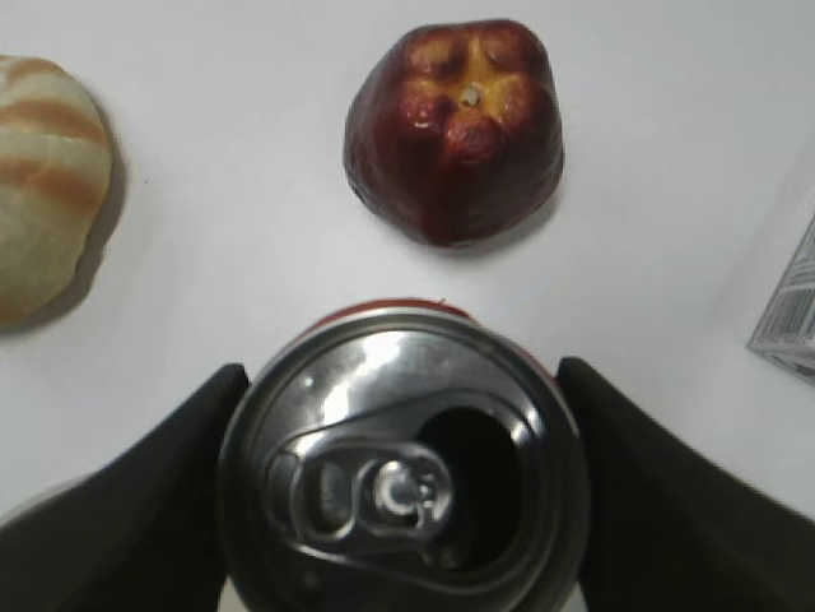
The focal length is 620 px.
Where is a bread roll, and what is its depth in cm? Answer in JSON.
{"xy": [55, 147], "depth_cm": 22.7}
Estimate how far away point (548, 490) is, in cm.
8.9
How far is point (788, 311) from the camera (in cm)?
21.5
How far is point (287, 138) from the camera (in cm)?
24.8
